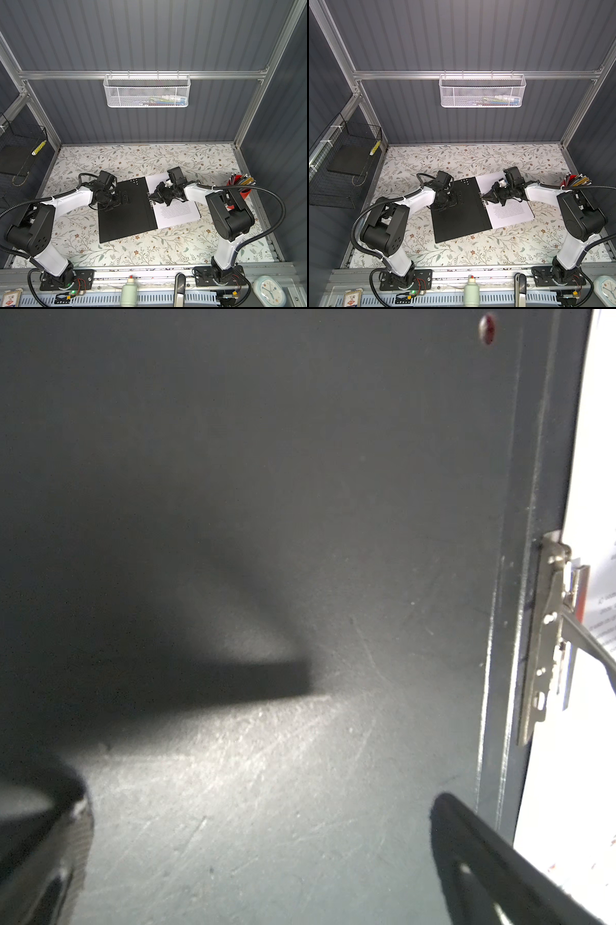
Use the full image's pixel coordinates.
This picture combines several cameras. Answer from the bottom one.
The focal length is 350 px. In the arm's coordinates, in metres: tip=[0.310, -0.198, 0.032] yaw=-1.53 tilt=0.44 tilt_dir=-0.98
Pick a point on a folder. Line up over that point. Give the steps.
Folder: pixel (247, 549)
Where the gripper would land: (234, 773)
Error right in the picture ≈ 0.004 m
Error up in the picture ≈ 0.066 m
Picture right, in the arm's axes = (cos(yaw), sin(yaw)) = (cos(-1.53), sin(-1.53)) = (0.041, -0.999)
Picture up, in the arm's axes = (-sin(yaw), cos(yaw)) = (0.999, 0.041)
Move = error right * picture right + error up * picture up = 0.004 * (0.041, -0.999) + 0.066 * (0.999, 0.041) = (0.066, -0.001) m
Target = tip + move = (0.310, -0.198) + (0.066, -0.001) = (0.376, -0.199) m
Distance to move = sqrt(0.066^2 + (-0.001)^2) = 0.066 m
Lined up before the move (within 0.02 m)? 0.066 >= 0.02, so no
